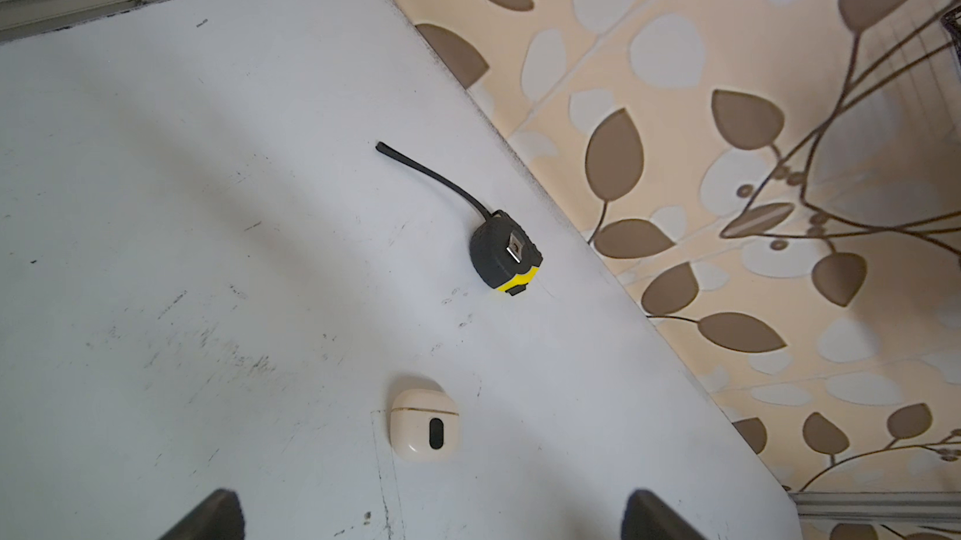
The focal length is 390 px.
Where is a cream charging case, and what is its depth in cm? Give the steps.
Pixel: (425, 411)
Endpoints: (389, 425), (459, 425)
Size in the image = 459 - 389 = 70 px
Physical size ≈ 5.0 cm
Distance = focal length * physical size / size in the image = 390 * 5.0 / 70 = 27.9 cm
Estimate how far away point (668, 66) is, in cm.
42.6
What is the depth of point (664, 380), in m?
0.560
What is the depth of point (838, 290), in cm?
49.8
